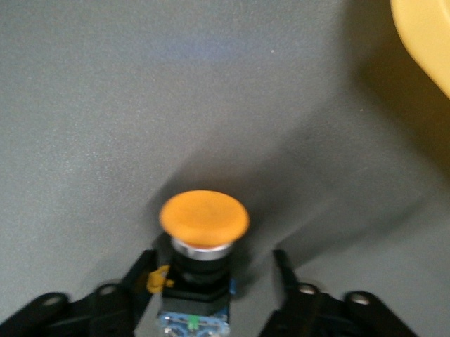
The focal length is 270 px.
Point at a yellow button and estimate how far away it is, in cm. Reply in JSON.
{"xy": [205, 219], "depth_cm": 11.7}
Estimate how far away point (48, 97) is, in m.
0.126
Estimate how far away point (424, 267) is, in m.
0.155
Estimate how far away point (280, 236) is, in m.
0.149
